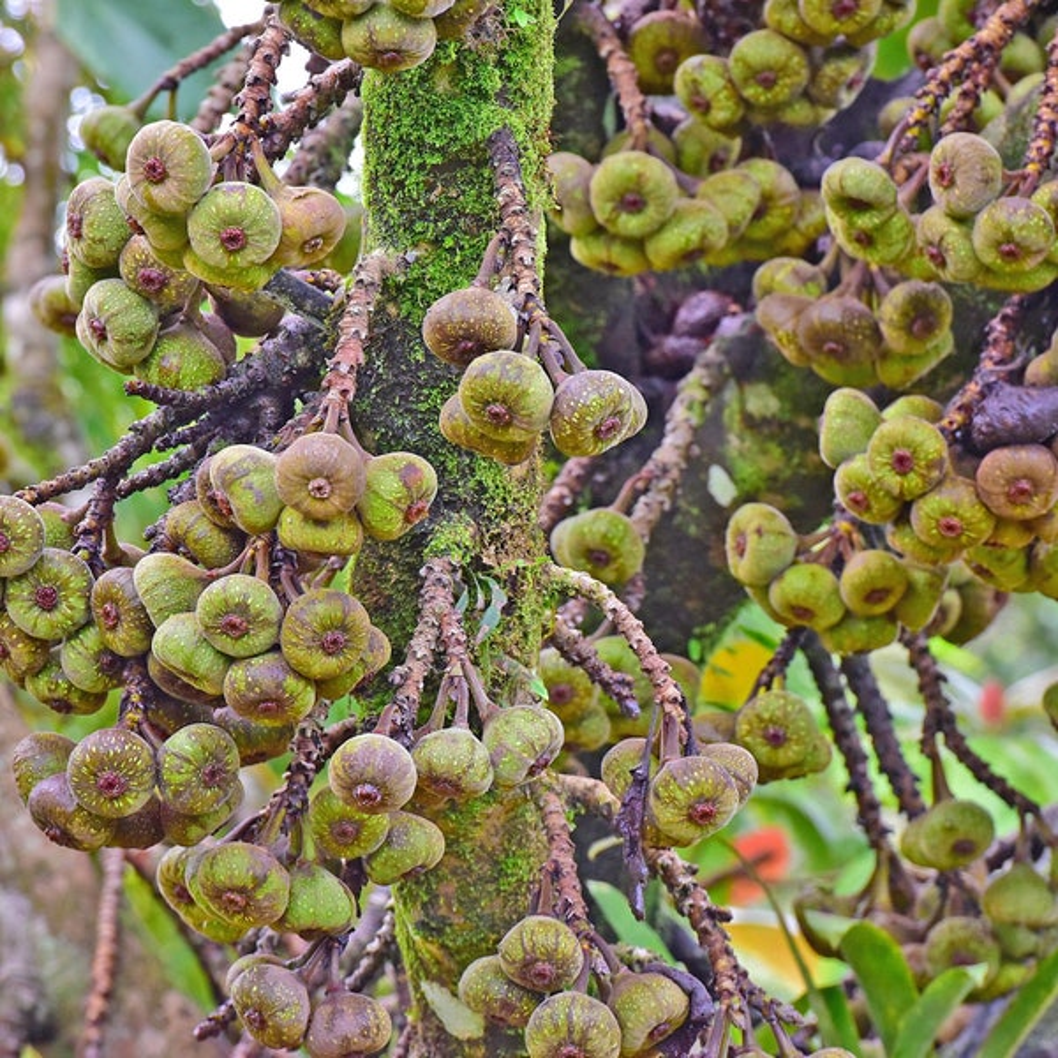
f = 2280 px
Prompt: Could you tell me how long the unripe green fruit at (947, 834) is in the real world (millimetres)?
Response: Around 45 mm.

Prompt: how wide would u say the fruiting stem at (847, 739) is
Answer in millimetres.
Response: Around 12 mm.

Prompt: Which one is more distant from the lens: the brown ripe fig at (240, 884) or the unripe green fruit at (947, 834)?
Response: The unripe green fruit.

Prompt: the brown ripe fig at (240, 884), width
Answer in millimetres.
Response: Around 36 mm.

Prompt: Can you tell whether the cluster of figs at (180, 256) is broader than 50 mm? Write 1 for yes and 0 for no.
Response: 1

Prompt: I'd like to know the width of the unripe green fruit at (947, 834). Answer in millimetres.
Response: Around 32 mm.

